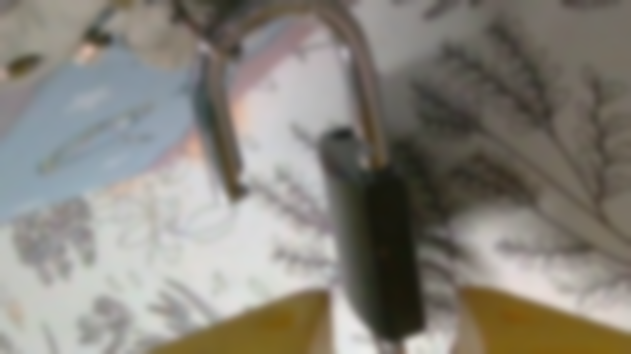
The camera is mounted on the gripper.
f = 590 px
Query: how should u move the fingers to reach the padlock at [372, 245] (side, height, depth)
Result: left: 0.4 cm, up: 1.1 cm, forward: 0.4 cm
